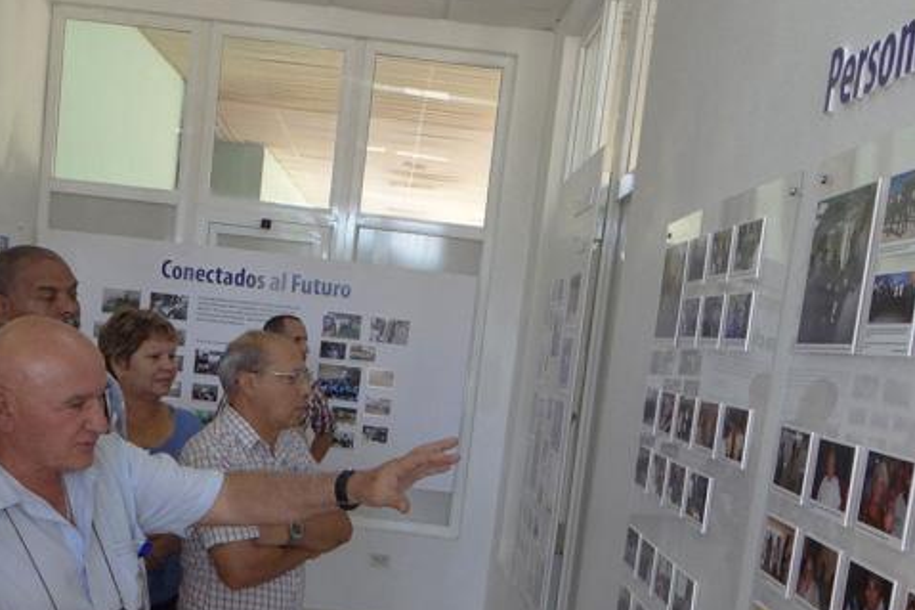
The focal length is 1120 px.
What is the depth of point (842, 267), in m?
1.57
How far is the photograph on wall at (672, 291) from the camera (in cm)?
259.0
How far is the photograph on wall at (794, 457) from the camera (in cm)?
166.7
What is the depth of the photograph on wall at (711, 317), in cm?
218.8
